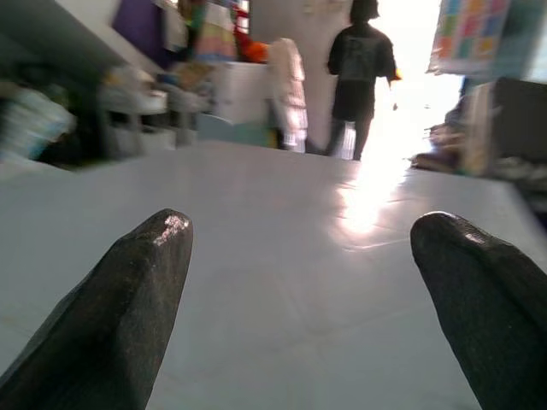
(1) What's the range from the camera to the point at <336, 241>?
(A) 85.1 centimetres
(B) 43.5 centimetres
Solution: B
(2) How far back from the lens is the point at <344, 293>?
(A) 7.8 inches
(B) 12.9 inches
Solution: B
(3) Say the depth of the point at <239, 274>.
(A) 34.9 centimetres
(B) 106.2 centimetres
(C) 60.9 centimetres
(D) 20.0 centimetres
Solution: A
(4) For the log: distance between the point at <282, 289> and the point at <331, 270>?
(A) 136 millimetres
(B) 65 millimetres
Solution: B
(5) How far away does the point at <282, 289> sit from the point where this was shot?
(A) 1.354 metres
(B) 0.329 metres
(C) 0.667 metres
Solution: B
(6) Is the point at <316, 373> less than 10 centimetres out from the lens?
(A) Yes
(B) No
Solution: B
